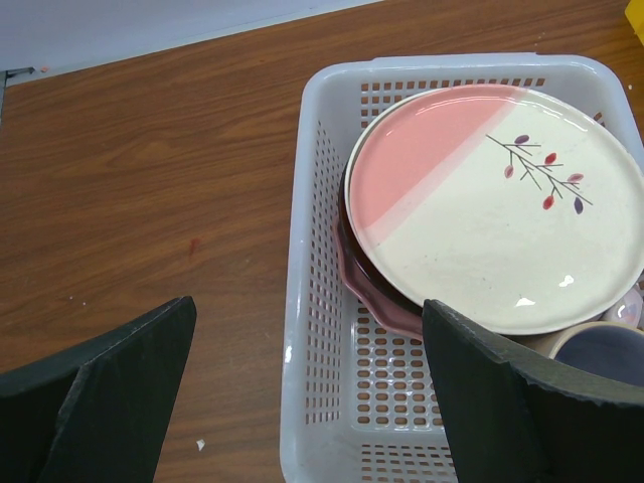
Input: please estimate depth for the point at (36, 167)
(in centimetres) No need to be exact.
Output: around 47 centimetres
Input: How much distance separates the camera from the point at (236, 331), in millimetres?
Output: around 374 millimetres
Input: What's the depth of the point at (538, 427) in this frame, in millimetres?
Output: around 69 millimetres
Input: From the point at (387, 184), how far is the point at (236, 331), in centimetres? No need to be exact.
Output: around 20 centimetres
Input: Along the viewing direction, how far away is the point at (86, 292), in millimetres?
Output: around 401 millimetres
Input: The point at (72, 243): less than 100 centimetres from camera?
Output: yes
